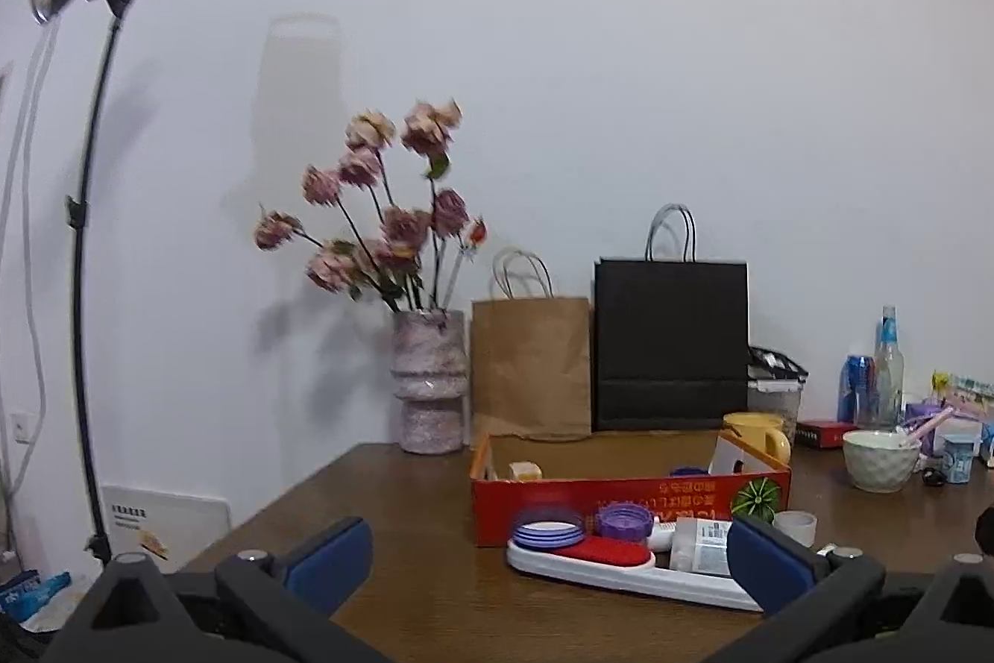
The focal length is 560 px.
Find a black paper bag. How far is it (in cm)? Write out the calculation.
Position in the image: (672, 325)
Opposite edges: (595, 318), (747, 318)
Size in pixels = 747 - 595 = 152 px
Physical size ≈ 25.8 cm
Depth = focal length · physical size / size in pixels = 560 · 25.8 / 152 = 95.1 cm
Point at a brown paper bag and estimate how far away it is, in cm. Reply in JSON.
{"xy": [531, 345], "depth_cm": 95.4}
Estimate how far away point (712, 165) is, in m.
0.972
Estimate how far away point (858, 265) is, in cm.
98.6
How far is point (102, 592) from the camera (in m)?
0.067
